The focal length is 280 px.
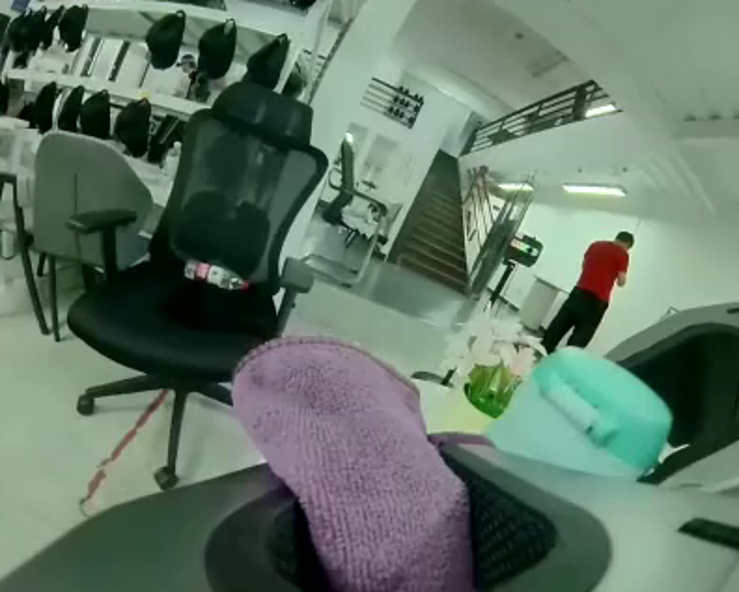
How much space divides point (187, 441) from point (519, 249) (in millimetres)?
1712

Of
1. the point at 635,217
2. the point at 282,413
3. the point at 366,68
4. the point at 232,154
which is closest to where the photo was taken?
the point at 282,413

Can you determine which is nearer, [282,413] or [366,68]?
[282,413]

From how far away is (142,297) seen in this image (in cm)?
69.0

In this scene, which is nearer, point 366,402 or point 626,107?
point 366,402

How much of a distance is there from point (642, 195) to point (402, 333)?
150.79 inches

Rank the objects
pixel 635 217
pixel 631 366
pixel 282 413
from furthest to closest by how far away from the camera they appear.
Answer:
pixel 635 217 > pixel 631 366 > pixel 282 413

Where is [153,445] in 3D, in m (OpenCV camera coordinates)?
(-0.716, 0.475, 0.751)

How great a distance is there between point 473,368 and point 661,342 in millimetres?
234

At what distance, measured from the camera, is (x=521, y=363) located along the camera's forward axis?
1.039 feet

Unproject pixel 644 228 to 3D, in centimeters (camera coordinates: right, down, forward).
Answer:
(344.3, -89.9, 256.7)

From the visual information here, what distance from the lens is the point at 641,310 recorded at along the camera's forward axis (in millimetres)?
2358

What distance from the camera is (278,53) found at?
90.9cm

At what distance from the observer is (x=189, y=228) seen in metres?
0.90

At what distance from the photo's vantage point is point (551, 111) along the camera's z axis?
3666 mm

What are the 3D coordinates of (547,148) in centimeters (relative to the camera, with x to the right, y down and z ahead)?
(267.5, -231.4, 355.7)

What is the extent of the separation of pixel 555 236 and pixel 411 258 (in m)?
2.48

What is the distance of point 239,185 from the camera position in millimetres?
926

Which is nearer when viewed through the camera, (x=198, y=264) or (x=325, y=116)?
(x=198, y=264)

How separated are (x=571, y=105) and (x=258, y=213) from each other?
15.887 feet

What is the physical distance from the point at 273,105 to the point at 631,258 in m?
4.02

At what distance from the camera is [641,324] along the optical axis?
2313 mm

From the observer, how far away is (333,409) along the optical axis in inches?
3.03
